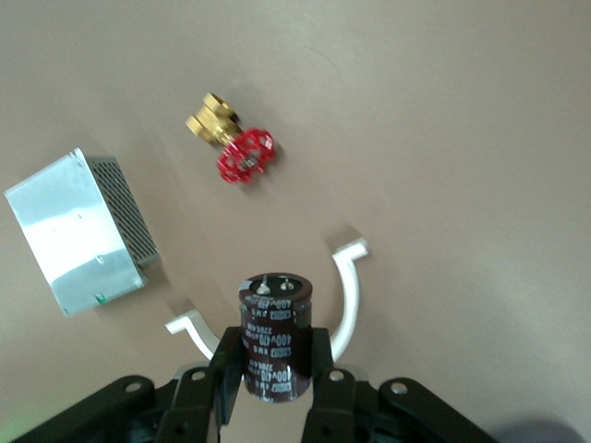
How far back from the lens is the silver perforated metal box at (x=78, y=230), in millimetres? About 320 mm.
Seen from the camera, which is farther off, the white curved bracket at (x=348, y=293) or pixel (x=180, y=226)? Pixel (x=180, y=226).
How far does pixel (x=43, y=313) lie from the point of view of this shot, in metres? About 0.392 m.
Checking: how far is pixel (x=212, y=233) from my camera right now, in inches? About 13.1 in.
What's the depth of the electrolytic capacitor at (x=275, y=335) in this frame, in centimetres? About 14.3 cm.
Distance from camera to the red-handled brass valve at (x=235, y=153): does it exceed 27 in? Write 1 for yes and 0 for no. 0
